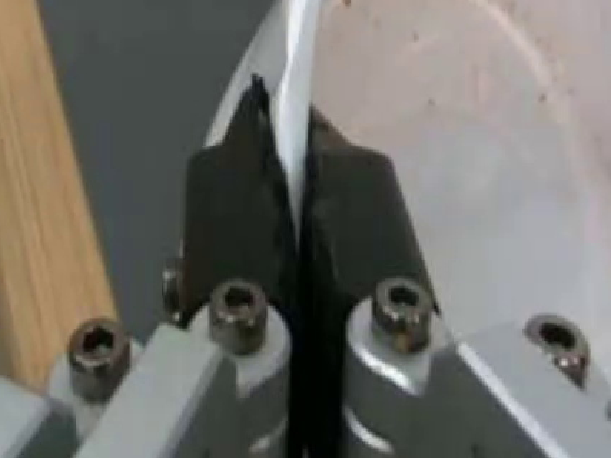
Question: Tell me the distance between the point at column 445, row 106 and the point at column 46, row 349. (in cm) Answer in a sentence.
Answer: Taking depth into account, the point at column 445, row 106 and the point at column 46, row 349 are 14.4 cm apart.

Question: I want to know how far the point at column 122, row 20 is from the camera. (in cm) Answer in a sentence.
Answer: Measured from the camera, the point at column 122, row 20 is 29.4 cm away.

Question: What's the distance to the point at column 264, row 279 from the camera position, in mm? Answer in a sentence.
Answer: The point at column 264, row 279 lies at roughly 97 mm from the camera.

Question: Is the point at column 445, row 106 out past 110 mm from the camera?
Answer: yes

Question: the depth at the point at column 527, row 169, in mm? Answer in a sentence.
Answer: Along the camera's viewing axis, the point at column 527, row 169 is 219 mm out.

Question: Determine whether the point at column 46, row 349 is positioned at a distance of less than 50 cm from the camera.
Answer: yes

